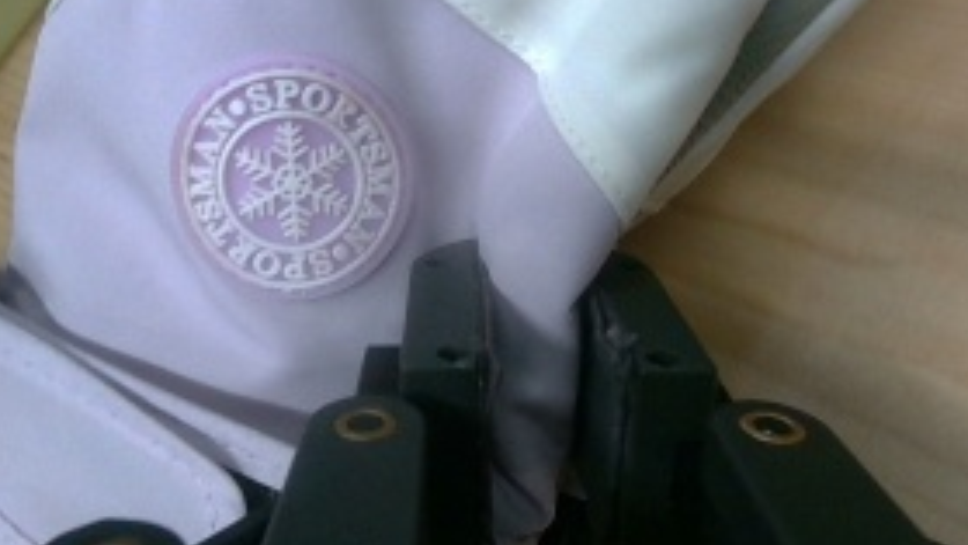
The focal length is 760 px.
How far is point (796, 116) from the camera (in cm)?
15.0
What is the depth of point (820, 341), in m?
0.133
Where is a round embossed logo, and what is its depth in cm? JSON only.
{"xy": [289, 151], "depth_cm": 9.5}
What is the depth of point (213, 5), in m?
0.093
